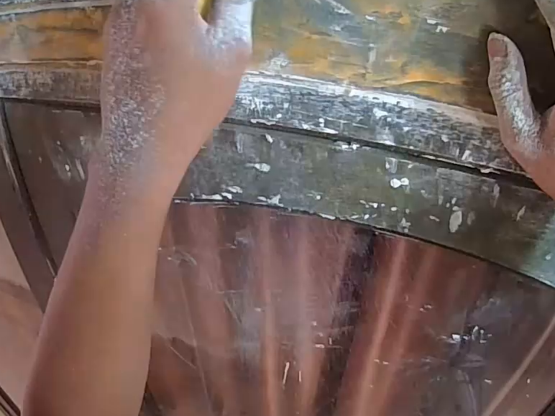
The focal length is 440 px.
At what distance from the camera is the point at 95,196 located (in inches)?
8.93

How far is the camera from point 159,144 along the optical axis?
0.692 ft

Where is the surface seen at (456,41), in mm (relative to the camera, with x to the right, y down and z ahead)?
(103, -100, 233)

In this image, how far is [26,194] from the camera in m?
0.468

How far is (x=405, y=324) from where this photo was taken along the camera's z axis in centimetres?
65.4

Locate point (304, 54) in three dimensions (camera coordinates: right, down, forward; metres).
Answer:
(0.016, -0.098, 0.270)

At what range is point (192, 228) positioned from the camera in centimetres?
71.8

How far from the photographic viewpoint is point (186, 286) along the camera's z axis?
2.663 ft

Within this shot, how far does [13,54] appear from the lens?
0.344 m

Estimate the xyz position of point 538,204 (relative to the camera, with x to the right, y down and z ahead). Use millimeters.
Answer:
(191, -5, 286)

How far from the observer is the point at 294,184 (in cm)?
34.7

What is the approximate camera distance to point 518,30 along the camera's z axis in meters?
0.215
